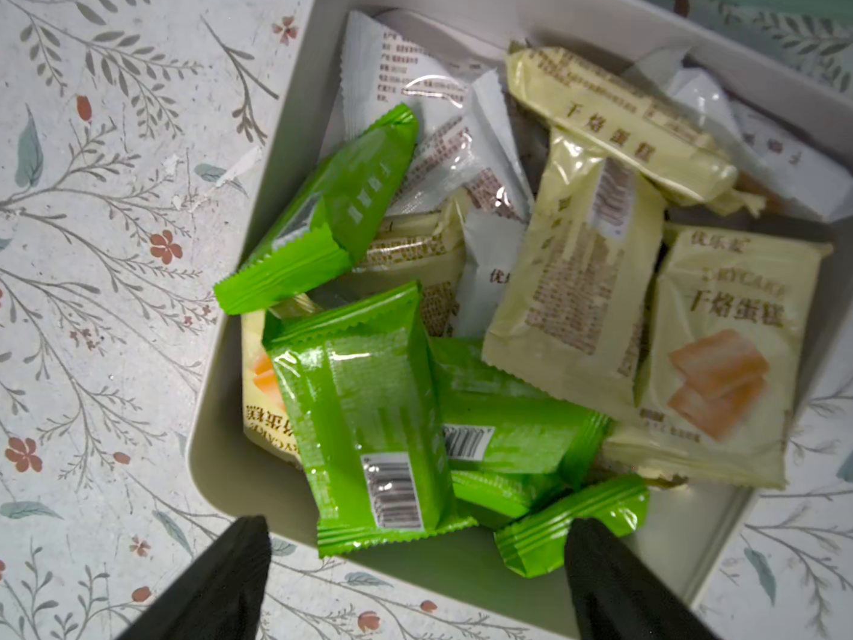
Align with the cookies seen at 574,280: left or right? right
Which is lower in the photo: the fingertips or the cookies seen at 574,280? the fingertips
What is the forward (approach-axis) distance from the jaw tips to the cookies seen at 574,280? 1.8 inches
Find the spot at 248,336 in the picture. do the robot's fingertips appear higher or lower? lower
